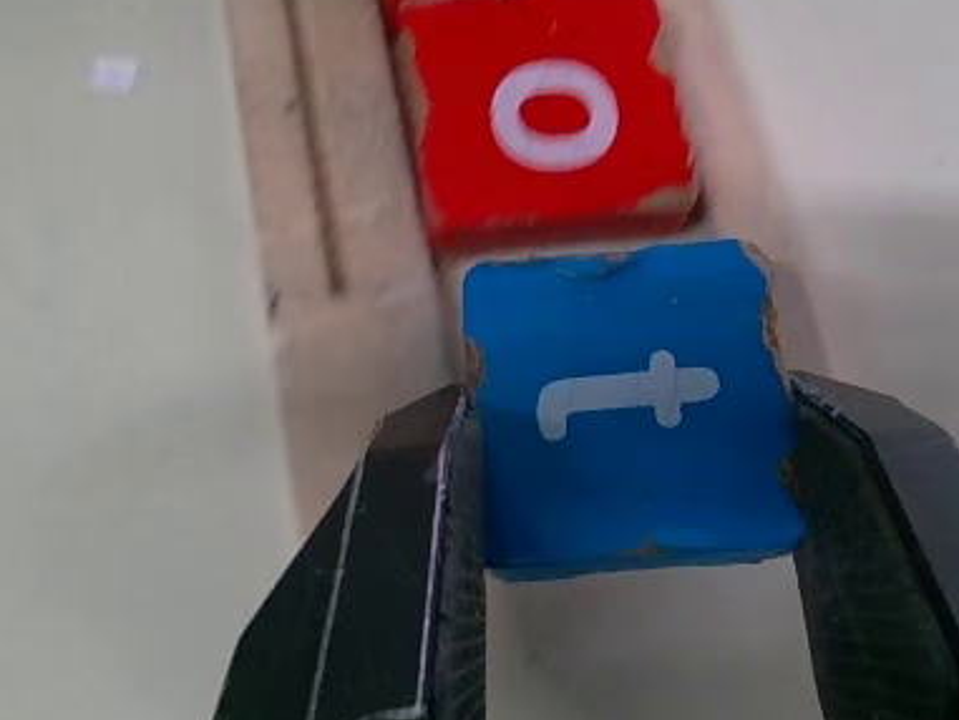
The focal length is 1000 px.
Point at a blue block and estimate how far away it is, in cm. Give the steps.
Pixel: (633, 391)
Edges: (617, 255), (646, 564)
Span in the image = sqrt((646 - 617)^2 + (564 - 255)^2) = 310 px
Physical span ≈ 3.1 cm
Distance from the camera = focal length * physical span / span in the image = 1000 * 3.1 / 310 = 10.0 cm
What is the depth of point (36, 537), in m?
0.102
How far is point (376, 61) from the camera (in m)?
0.120
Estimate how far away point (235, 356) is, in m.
0.109
